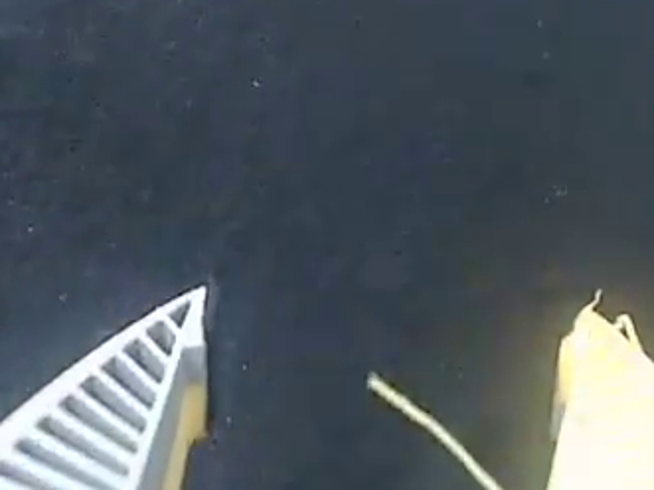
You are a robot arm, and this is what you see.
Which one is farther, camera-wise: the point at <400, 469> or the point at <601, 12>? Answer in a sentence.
That would be the point at <601, 12>.

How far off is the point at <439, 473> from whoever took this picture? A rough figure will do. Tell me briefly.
About 20 cm from the camera.

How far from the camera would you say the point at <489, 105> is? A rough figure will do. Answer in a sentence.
The camera is 26 cm from the point at <489, 105>.

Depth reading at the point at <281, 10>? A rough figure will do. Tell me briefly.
27 cm from the camera.

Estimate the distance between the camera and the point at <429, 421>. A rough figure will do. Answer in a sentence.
I'd say 20 cm.

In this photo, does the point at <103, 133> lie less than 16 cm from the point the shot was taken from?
No.

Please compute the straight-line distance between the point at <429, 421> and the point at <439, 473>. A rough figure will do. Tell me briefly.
roughly 1 cm

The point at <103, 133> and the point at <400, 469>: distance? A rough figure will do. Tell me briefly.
11 cm

